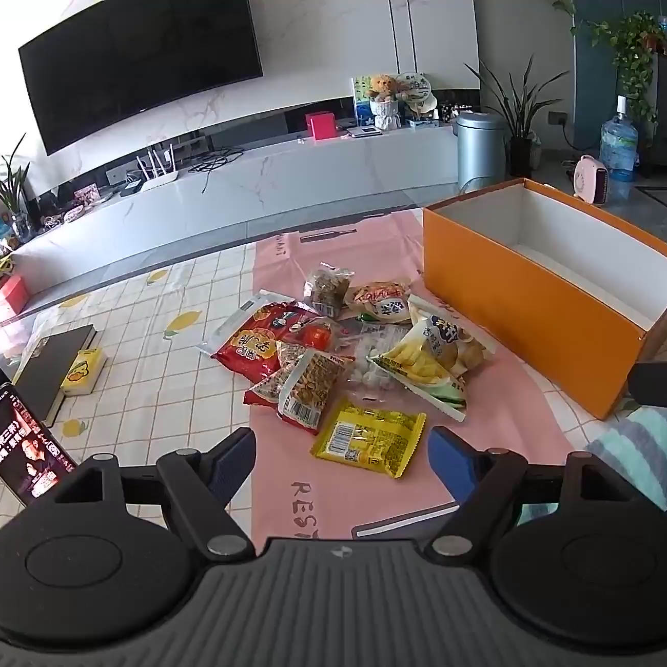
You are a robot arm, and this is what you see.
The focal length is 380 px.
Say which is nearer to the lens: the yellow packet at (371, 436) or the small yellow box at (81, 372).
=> Going with the yellow packet.
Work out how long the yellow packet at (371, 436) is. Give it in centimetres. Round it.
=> I'd say 9 centimetres.
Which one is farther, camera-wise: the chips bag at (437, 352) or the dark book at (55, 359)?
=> The dark book, by depth.
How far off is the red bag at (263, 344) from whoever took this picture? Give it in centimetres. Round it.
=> That's 43 centimetres.
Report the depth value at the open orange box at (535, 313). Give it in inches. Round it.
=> That's 14 inches.
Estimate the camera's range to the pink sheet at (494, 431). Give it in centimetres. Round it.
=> The depth is 33 centimetres.
